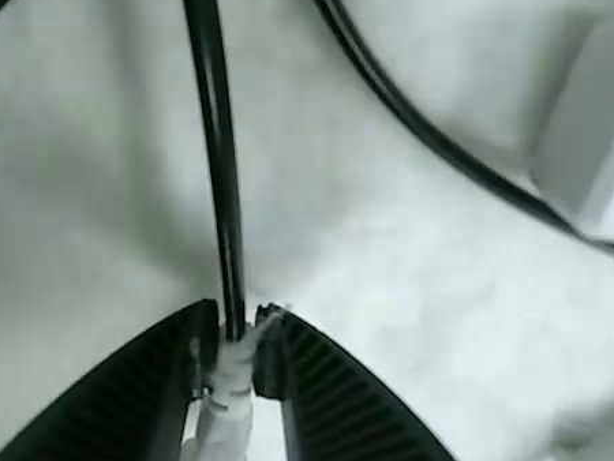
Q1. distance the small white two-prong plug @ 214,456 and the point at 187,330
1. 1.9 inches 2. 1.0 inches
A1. 2

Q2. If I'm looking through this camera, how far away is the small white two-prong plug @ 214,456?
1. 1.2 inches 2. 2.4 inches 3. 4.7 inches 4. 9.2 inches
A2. 3

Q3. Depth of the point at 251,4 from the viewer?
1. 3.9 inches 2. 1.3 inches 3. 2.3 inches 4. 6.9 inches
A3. 1

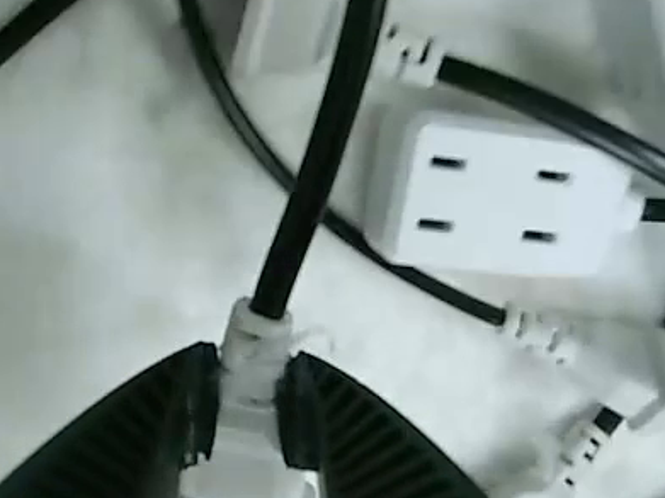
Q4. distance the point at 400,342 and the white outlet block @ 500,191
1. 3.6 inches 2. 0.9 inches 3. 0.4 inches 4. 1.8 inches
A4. 4

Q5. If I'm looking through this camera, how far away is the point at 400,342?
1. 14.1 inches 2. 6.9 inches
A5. 2

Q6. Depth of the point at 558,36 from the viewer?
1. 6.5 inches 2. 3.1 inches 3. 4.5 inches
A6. 1

